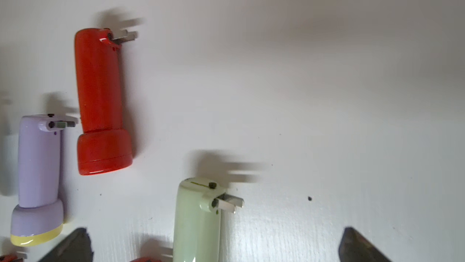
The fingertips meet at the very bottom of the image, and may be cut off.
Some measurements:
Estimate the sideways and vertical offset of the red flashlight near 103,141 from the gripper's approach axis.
0.096 m to the left, then 0.033 m down
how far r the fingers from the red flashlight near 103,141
0.152 m
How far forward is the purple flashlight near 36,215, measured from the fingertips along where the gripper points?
0.114 m
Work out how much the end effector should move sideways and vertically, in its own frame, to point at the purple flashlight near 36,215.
0.181 m to the left, then 0.118 m down
